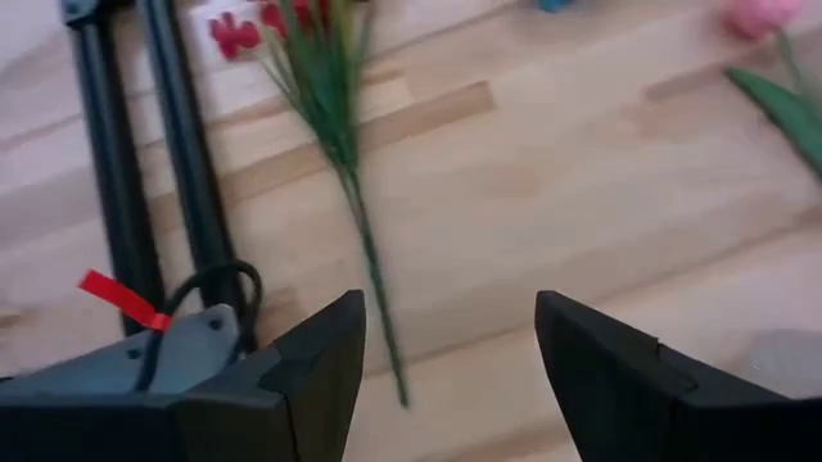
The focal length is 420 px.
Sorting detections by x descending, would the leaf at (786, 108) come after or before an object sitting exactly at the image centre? before
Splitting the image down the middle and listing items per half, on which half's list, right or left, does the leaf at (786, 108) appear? right
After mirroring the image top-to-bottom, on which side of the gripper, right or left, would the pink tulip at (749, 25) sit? right
